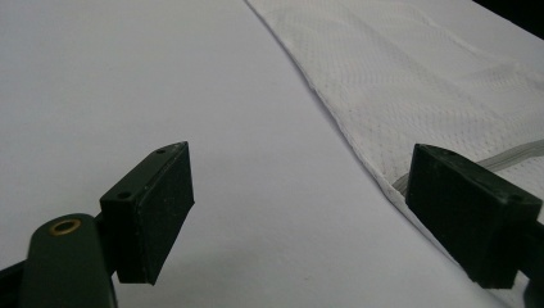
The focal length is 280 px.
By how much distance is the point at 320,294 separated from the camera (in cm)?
13.8

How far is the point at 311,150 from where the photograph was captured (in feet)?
0.662

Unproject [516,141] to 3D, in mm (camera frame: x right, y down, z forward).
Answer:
(220, -11, 248)

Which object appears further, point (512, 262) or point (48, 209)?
point (48, 209)

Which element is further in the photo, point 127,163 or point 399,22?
point 399,22

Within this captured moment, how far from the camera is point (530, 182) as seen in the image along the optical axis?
8.39 inches

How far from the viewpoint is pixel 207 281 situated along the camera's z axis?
13.3 centimetres

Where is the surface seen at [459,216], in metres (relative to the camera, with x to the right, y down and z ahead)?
(0.053, 0.018, 0.079)

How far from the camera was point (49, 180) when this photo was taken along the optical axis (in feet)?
0.502

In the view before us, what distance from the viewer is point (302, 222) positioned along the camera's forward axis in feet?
0.533

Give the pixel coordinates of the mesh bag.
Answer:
[436,82]

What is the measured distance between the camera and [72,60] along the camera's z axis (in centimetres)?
22.3

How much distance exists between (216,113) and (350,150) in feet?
0.345

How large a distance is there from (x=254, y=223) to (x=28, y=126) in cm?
15.5

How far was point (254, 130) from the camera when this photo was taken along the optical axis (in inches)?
8.10

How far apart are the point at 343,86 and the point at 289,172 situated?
121mm

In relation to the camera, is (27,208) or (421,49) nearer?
(27,208)

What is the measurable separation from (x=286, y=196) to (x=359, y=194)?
5.0 centimetres
